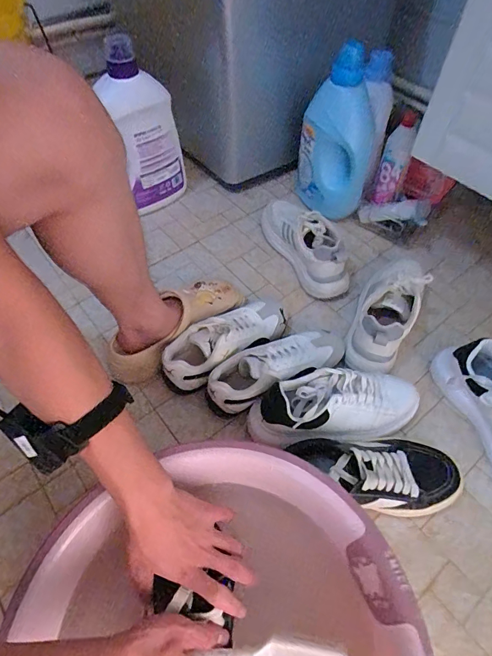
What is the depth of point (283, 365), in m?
0.617
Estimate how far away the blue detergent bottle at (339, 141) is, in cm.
80.7
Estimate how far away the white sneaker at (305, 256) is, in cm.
81.5
